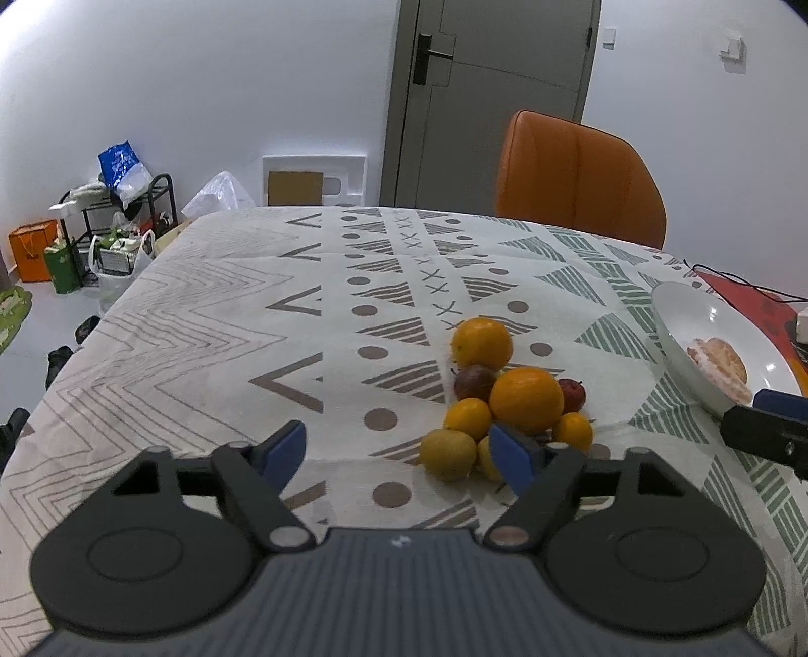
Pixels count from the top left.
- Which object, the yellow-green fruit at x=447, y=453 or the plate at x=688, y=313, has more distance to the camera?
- Farther: the plate
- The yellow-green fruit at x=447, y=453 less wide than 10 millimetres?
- no
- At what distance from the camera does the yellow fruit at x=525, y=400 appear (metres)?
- Roughly 0.185 metres.
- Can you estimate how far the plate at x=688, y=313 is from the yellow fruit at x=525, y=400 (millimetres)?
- It comes to 275 millimetres.
